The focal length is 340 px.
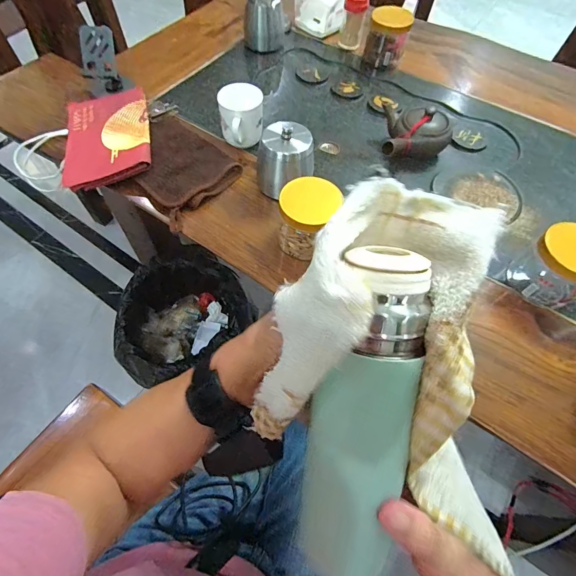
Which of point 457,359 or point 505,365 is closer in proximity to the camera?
point 457,359

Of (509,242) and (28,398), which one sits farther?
(28,398)

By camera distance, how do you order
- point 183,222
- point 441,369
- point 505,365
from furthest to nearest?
point 183,222
point 505,365
point 441,369

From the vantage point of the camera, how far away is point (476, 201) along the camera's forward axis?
0.573 metres

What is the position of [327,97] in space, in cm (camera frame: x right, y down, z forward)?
(7.6, -38.0, 70.8)

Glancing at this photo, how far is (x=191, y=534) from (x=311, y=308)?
0.404m

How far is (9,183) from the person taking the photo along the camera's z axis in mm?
1409

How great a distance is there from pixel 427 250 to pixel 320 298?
7.5 centimetres

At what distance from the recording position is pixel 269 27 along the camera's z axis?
0.741 m

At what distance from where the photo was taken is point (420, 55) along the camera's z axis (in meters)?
0.769

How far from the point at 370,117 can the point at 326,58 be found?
0.247 m

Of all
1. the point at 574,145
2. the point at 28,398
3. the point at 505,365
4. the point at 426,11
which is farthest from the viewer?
the point at 426,11

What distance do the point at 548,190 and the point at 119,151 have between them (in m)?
0.700

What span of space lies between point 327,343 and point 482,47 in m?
1.017

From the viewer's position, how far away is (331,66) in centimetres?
78.8

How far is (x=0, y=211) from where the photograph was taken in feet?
4.384

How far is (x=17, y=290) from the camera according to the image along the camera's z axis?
1.122 metres

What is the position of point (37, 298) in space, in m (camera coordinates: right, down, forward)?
(-0.860, 0.038, 1.137)

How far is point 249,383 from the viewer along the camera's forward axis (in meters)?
0.275

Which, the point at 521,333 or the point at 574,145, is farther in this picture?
the point at 574,145

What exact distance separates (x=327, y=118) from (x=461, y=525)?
2.166 ft

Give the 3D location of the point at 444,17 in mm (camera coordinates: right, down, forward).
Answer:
(918, -1599, 2153)

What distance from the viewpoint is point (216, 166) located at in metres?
0.563
